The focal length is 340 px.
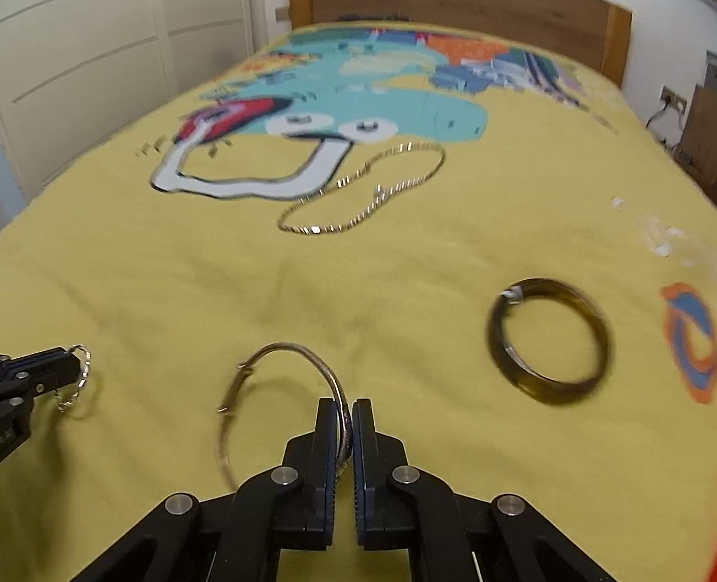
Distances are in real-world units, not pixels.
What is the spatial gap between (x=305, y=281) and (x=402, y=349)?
71 mm

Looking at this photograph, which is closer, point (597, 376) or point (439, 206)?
point (597, 376)

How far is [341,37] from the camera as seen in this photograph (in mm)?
981

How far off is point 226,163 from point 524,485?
36.1 cm

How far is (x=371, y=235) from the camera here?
224 mm

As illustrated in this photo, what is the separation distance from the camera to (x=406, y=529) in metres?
0.061

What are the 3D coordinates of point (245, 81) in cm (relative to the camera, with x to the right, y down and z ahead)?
(-24.8, -48.4, 63.5)

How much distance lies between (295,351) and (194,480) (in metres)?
0.079

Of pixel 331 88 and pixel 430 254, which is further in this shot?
pixel 331 88

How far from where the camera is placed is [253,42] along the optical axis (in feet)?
4.632

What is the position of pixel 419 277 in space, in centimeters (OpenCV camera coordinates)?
(3.5, -0.8, 19.7)

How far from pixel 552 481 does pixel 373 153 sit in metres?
0.296

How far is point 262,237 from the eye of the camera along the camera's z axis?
226 mm

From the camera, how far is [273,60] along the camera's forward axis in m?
0.863

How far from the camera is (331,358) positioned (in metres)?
0.164

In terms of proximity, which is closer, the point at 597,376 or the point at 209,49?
the point at 597,376

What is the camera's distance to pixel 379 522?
0.063m
